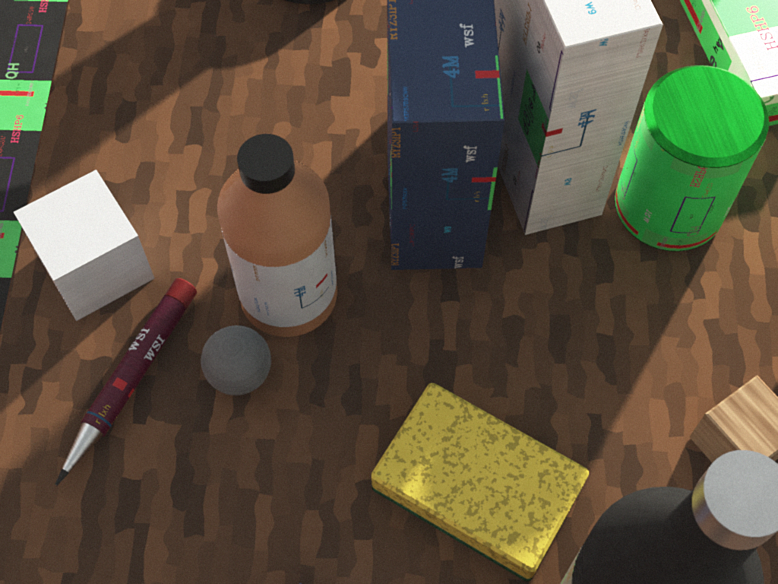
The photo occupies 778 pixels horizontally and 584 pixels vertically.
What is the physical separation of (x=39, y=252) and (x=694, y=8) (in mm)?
493

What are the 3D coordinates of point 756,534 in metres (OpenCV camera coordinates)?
(0.121, 0.080, 0.381)

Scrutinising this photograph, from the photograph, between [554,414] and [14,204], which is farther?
[14,204]

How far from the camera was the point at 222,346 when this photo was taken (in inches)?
27.37

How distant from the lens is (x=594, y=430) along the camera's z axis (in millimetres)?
716

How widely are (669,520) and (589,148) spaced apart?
1.038ft

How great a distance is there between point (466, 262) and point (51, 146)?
303 mm

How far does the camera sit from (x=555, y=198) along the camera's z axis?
2.442 feet

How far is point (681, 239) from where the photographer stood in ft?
2.474

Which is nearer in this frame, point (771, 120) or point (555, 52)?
point (555, 52)

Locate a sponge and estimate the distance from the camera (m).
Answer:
(479, 480), 0.674 m

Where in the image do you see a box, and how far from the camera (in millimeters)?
[442,131], 624 millimeters

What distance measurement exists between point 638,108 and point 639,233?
0.110m

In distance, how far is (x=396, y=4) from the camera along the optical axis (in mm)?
652

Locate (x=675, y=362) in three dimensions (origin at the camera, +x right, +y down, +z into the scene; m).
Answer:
(0.182, 0.045, 0.736)

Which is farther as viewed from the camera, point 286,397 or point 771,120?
point 771,120

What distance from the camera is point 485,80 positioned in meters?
0.628

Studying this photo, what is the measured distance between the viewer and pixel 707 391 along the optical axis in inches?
28.64

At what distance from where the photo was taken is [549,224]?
775mm
